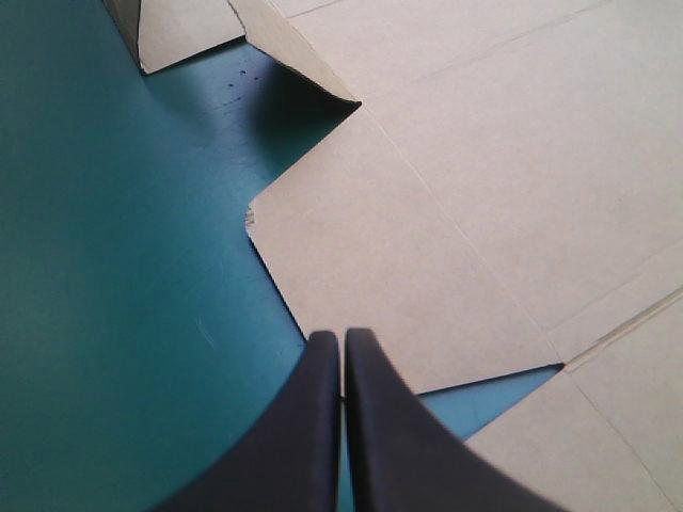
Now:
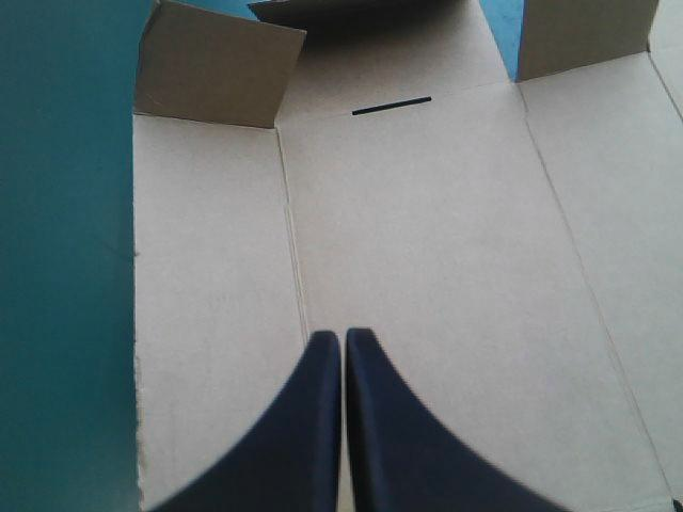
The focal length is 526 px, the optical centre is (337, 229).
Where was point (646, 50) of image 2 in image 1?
out of view
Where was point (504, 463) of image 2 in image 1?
[423, 329]
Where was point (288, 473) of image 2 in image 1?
on the gripper
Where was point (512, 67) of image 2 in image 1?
out of view
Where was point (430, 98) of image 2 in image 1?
out of view
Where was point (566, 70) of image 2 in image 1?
out of view
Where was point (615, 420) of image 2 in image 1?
[535, 270]
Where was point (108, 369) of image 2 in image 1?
out of view
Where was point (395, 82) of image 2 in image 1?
out of view
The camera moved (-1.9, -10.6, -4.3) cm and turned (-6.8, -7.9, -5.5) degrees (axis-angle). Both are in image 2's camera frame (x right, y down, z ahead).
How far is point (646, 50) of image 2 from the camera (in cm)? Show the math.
In image 1: out of view, so can't triangulate
Depth by eye ≈ 39.1 cm
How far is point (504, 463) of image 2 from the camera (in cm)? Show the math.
In image 1: (423, 329)
Lens distortion: small
Without the rotation = (423, 329) rotated by (6.8, 7.9, 5.5) degrees = (490, 279)
Shift in y = 279 - 463 = -184 px
Pixels from centre = 279 - 229 = 50 px
Depth = (focal length · move down - pixels from centre · move ahead) / shift = (526 · (-10.6) - 50 · (-4.3)) / (-184) = (-5575.6 - (-215)) / (-184) = -5360.6 / (-184) = 29.1 cm
